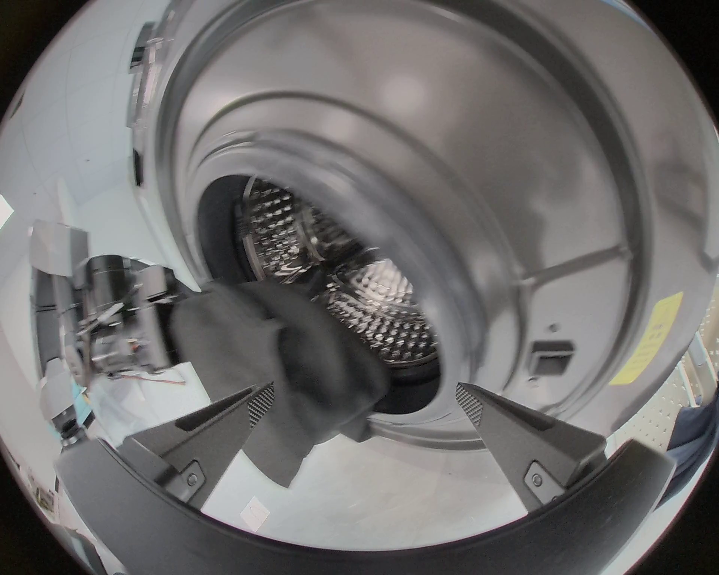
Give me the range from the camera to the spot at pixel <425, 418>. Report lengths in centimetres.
About 15 centimetres.
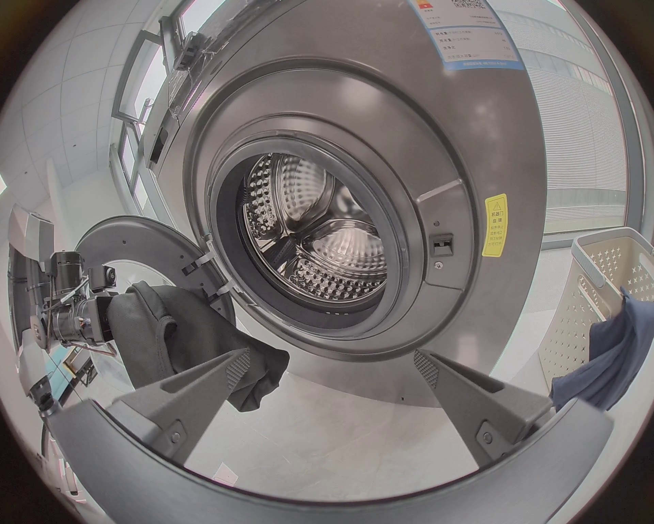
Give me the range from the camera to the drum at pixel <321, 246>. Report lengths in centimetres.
About 58 centimetres.
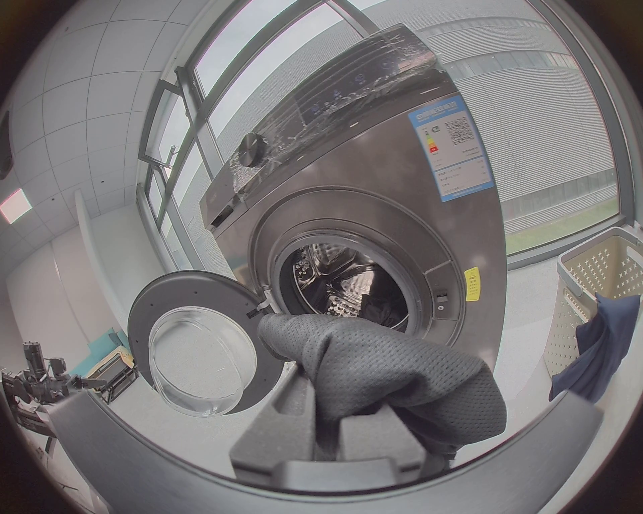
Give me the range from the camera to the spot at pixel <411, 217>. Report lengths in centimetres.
About 20 centimetres.
